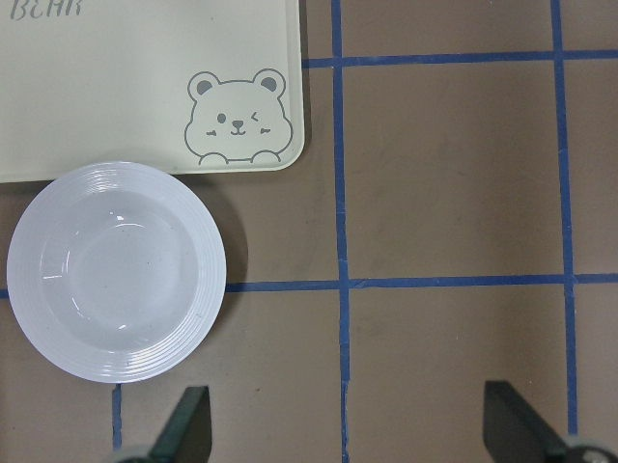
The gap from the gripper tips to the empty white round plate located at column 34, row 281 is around 42 cm.
